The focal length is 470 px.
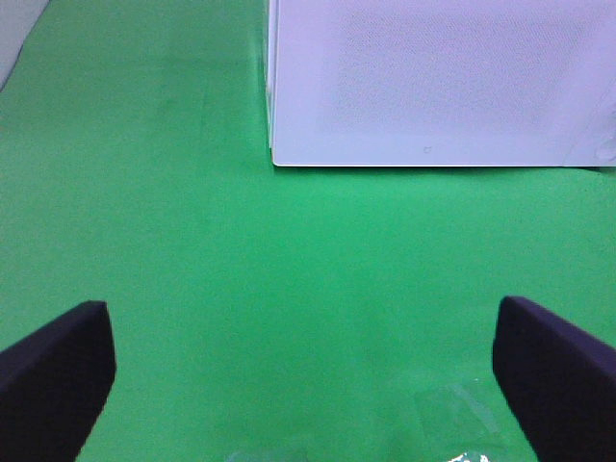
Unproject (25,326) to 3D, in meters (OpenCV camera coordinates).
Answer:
(-0.235, 0.098, 0.402)

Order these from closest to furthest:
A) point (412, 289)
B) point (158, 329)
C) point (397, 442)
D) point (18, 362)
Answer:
point (18, 362), point (397, 442), point (158, 329), point (412, 289)

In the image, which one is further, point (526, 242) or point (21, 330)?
point (526, 242)

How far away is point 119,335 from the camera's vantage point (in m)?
0.404

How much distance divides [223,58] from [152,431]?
0.521m

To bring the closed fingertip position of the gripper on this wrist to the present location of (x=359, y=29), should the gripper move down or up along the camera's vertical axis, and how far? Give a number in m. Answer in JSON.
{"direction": "up", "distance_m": 0.196}

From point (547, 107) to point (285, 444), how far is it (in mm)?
438

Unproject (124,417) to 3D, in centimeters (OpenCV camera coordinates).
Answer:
(-13.7, 15.6, 36.1)

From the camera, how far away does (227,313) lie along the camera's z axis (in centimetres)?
42.5

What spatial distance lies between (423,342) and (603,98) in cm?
34.9

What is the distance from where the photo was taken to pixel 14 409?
82mm

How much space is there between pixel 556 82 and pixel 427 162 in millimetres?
155

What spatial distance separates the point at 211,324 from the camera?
0.416 metres

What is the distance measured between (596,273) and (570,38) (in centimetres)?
23.7

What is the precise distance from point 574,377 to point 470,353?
0.352 meters

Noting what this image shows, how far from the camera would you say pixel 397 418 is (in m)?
0.376

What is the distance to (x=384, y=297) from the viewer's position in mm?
448

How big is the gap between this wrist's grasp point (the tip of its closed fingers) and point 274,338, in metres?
0.303

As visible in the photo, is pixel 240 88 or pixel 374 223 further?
pixel 240 88

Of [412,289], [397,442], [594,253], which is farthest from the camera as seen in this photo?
[594,253]

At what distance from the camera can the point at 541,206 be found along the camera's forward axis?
1.801ft

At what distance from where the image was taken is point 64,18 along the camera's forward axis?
0.745 m

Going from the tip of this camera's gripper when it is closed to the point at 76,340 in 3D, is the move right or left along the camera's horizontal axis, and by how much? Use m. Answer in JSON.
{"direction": "left", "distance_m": 0.049}

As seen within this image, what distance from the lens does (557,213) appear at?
54.4 cm

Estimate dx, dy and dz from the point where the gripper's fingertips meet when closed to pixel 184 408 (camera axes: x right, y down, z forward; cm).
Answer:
(-9.4, 12.1, 24.7)

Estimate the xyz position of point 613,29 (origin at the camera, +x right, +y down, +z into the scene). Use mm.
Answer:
(305, -180, 475)

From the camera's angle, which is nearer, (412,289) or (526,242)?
(412,289)
